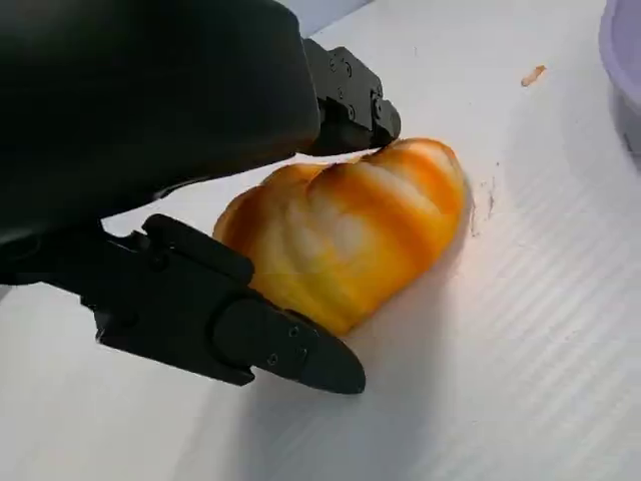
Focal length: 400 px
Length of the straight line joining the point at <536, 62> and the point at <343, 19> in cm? 29.8
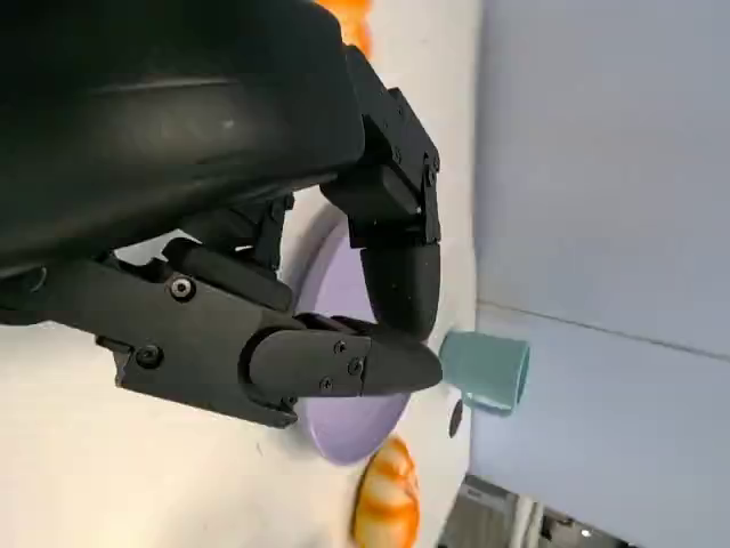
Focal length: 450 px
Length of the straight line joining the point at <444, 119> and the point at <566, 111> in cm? 15.1
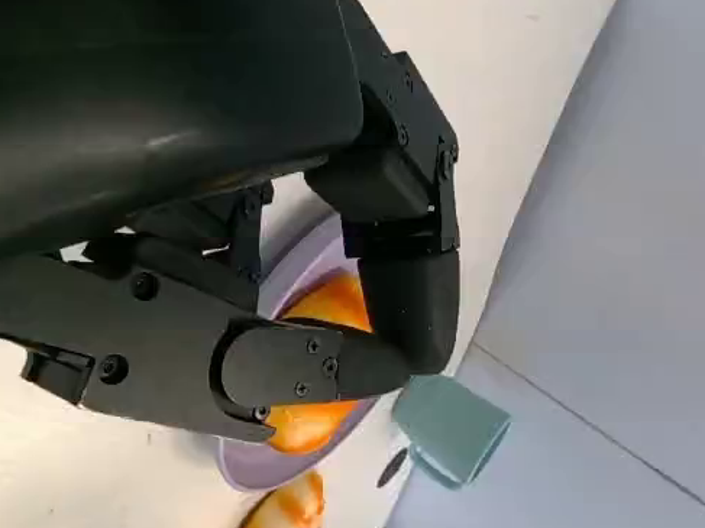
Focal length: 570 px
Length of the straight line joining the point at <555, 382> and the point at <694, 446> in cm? 13.9
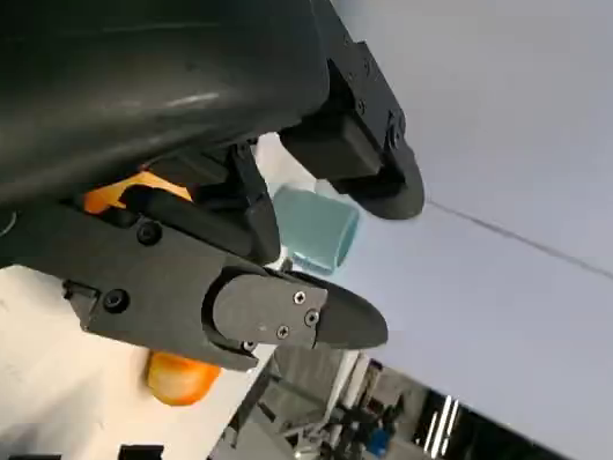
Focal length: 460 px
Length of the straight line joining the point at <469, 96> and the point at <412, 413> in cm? 409.9
